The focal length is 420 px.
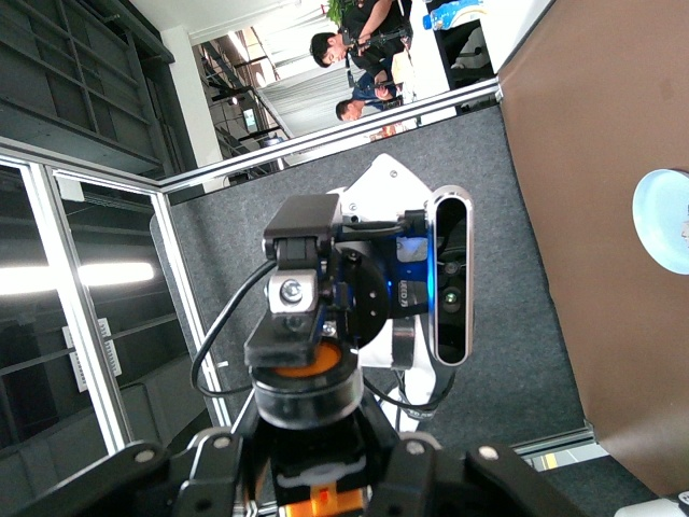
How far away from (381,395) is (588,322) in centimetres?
93.5

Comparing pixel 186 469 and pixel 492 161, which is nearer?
pixel 186 469

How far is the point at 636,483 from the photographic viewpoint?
1.150 meters

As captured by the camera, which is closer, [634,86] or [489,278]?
[634,86]

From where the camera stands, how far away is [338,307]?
16.8cm

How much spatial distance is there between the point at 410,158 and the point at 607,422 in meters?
1.006

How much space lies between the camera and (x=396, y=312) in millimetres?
265

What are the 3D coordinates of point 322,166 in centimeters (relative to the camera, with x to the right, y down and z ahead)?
(-8.7, -33.1, 146.6)

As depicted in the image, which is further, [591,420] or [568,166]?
[591,420]

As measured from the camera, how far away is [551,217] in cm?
120.1

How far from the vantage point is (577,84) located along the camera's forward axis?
89.2cm

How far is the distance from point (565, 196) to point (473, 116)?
455mm

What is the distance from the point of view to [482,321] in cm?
140.8

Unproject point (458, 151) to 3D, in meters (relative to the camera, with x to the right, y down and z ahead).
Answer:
(0.372, -0.366, 1.393)

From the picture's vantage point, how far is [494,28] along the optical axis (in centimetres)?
121.5

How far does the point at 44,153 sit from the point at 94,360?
463 millimetres

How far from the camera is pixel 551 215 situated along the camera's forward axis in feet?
3.932

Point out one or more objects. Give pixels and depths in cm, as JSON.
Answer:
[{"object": "blue plate", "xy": [661, 207], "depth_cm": 73.0}]
